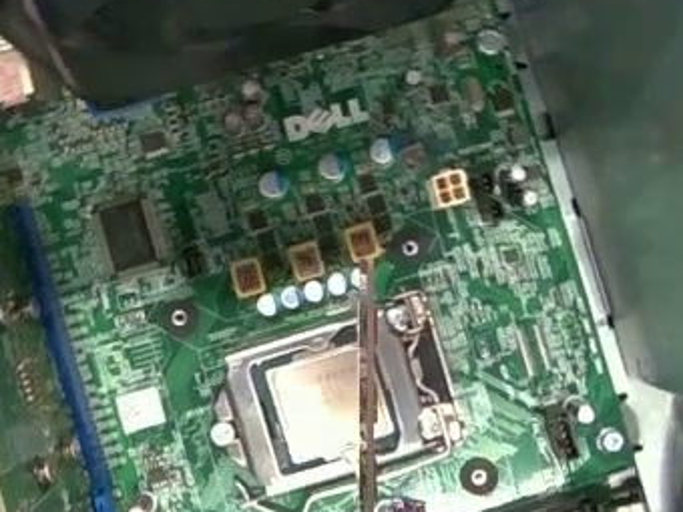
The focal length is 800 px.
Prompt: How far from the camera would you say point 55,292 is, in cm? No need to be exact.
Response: Roughly 24 centimeters from the viewpoint.

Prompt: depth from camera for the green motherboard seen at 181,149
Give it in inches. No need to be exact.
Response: Around 10 inches.

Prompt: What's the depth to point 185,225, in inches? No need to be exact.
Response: Point 185,225 sits about 10 inches away.

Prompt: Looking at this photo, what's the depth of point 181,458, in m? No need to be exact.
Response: 0.25 meters, roughly.

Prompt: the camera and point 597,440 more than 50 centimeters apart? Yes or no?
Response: No

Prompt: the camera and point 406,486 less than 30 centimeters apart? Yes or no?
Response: Yes

